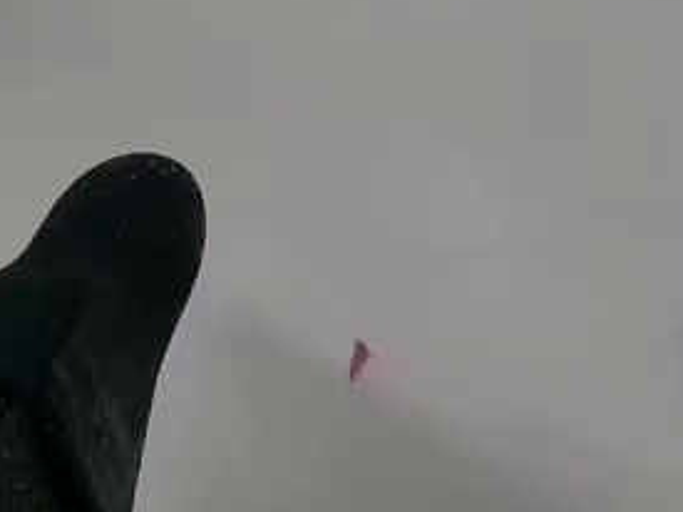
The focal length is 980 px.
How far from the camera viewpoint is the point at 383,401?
13.5cm

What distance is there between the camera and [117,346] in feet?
0.270

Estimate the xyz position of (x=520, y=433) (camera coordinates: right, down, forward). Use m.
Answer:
(0.024, 0.024, 0.134)

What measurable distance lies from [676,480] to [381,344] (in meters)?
0.043

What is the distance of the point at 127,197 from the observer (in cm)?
9.4

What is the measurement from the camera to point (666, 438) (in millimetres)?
131

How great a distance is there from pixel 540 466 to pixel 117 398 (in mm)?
69

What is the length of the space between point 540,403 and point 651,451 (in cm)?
1.6

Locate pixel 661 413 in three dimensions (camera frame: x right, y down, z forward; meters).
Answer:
(0.044, 0.021, 0.133)

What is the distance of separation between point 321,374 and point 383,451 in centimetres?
1.3

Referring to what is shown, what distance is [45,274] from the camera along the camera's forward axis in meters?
0.080

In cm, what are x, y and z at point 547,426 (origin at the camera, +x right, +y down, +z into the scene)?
(2.8, 2.3, 13.5)

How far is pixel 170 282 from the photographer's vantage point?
0.097 metres

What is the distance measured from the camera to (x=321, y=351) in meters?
0.137

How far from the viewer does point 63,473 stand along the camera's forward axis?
0.072m

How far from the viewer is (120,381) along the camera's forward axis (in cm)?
8.3
